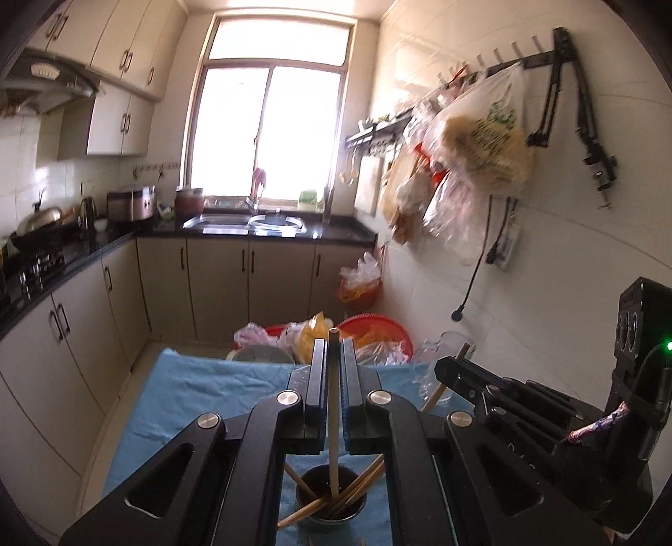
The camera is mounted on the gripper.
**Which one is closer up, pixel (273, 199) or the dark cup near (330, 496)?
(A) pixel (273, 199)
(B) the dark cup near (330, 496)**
(B) the dark cup near (330, 496)

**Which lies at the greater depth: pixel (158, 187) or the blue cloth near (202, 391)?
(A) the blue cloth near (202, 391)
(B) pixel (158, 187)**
(B) pixel (158, 187)

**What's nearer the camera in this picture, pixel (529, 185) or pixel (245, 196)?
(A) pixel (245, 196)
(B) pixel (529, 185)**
(B) pixel (529, 185)

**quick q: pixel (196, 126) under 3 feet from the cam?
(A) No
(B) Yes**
(A) No

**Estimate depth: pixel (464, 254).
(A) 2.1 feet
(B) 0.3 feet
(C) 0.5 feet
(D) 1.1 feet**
(A) 2.1 feet

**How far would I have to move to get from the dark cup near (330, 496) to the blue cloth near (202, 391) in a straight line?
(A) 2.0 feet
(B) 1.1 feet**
(B) 1.1 feet

